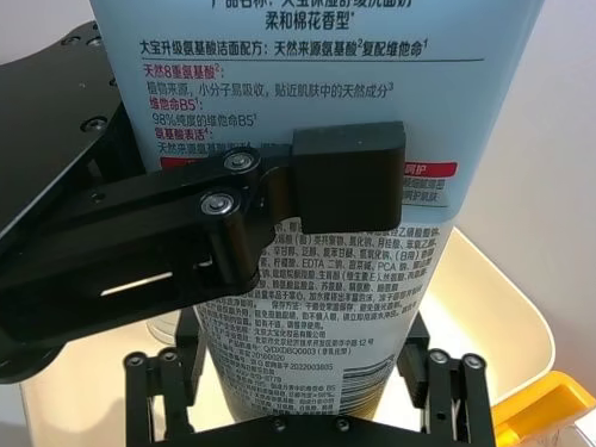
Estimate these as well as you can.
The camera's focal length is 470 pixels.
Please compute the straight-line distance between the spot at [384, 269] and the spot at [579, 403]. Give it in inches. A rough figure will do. Roughly 12 inches.
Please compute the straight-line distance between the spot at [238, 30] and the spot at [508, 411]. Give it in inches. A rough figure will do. Roughly 12 inches.
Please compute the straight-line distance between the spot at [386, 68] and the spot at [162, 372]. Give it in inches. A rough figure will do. Roughly 4 inches.
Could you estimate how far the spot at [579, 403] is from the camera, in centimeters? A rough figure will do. Roughly 32 centimeters.
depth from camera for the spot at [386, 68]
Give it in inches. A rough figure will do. Roughly 3 inches.
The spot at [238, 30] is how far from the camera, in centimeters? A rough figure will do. Roughly 6 centimeters.
